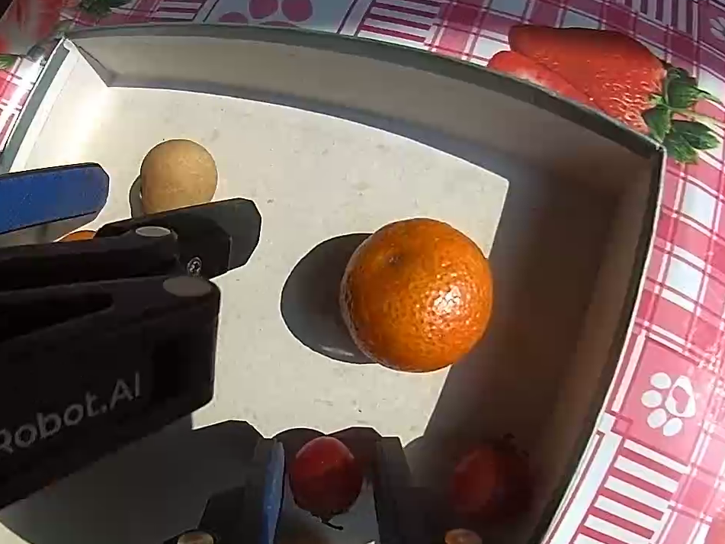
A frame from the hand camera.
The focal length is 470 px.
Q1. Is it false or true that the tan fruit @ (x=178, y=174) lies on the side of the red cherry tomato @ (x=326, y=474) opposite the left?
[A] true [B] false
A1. [B]

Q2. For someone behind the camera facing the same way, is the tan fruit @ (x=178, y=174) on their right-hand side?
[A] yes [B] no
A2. [B]

